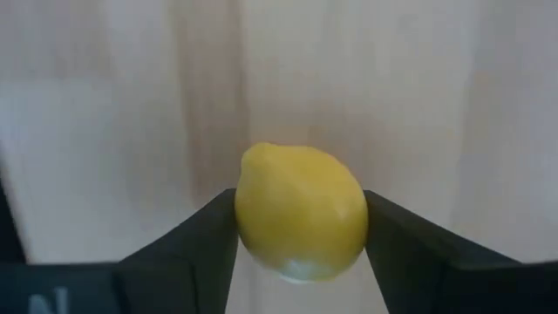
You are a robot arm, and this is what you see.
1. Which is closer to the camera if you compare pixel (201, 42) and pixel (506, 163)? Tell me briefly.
The closer one is pixel (201, 42).
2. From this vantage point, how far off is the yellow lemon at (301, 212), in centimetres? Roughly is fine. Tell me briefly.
That's 9 centimeters.
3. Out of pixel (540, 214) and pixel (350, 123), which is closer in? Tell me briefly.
The closer one is pixel (350, 123).
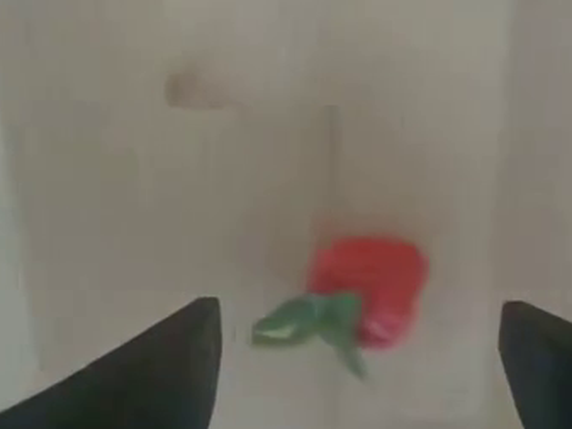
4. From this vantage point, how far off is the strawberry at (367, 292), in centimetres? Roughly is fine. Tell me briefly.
That's 16 centimeters.
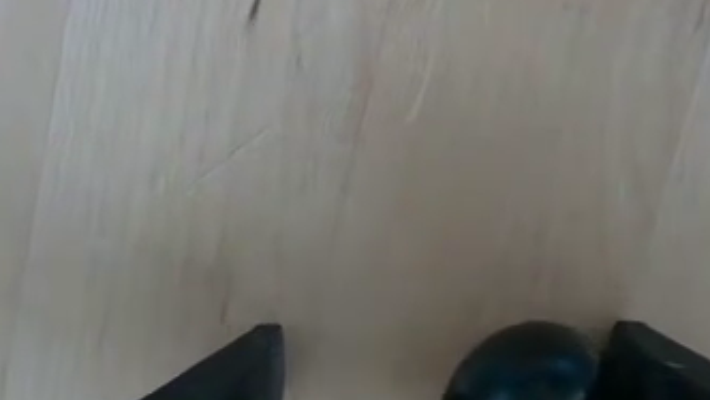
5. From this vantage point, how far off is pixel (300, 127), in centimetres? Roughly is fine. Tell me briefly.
That's 10 centimeters.
